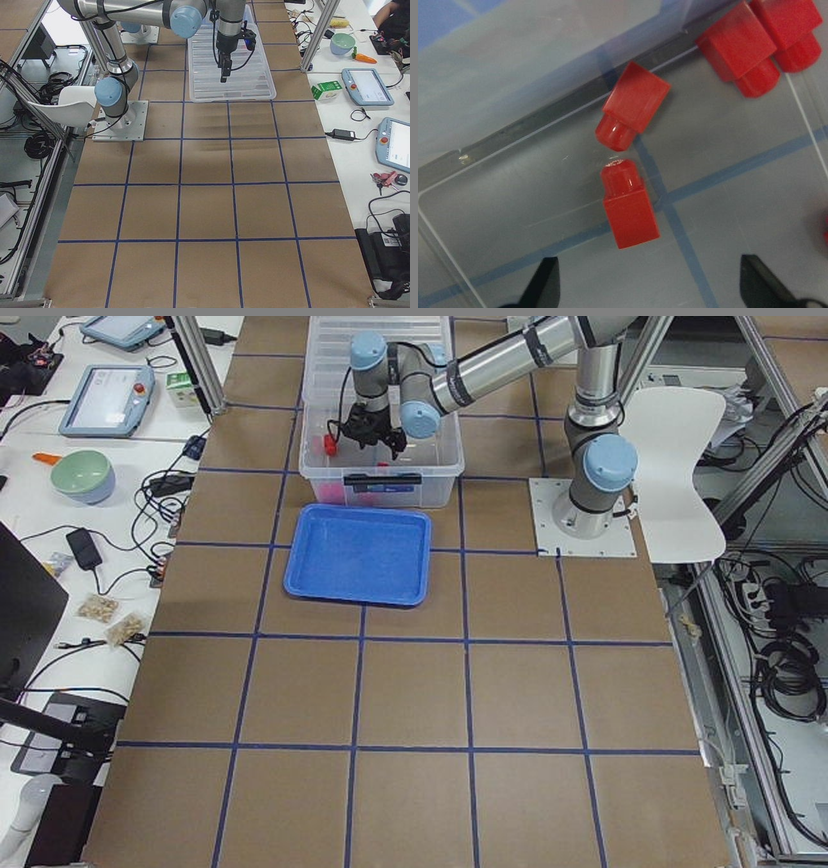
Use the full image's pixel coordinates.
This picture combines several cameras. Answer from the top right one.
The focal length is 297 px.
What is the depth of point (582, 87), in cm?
22.5
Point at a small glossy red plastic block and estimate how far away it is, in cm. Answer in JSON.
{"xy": [629, 209], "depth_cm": 20.1}
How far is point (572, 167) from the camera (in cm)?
23.6
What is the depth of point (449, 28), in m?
0.083
